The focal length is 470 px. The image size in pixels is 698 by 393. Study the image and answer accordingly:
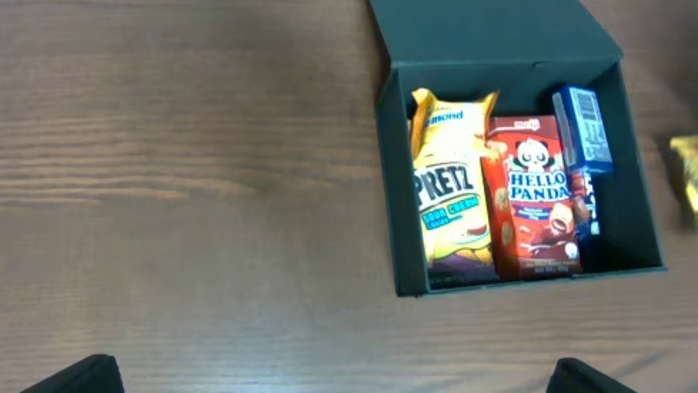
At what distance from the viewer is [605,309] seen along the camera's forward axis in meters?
0.44

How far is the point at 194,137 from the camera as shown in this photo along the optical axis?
424mm

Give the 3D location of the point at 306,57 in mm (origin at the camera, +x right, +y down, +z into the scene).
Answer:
(-42, -134, 456)

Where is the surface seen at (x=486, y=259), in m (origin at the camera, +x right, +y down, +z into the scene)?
(0.116, 0.054, 0.398)

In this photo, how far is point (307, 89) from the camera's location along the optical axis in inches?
17.67

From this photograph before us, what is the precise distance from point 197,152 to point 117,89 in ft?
0.32

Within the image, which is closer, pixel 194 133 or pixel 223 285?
pixel 223 285

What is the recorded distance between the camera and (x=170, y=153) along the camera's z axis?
16.44 inches

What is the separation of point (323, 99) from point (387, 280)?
0.18 metres

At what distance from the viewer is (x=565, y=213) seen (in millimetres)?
400

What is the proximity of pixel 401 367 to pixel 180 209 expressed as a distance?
240mm

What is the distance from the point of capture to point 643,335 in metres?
0.44

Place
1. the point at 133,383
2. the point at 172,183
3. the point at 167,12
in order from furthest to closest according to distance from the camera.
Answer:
1. the point at 167,12
2. the point at 172,183
3. the point at 133,383

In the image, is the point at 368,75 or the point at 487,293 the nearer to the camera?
the point at 487,293

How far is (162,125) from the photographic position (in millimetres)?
422

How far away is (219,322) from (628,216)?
0.36 m

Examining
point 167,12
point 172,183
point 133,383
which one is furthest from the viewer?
point 167,12

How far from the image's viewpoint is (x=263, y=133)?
433 millimetres

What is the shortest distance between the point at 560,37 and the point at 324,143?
0.739 feet

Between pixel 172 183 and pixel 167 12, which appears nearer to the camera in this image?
pixel 172 183

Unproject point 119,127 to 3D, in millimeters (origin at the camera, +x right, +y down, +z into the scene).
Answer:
(-210, -63, 417)

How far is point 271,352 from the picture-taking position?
390mm

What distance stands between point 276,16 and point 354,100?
0.379ft
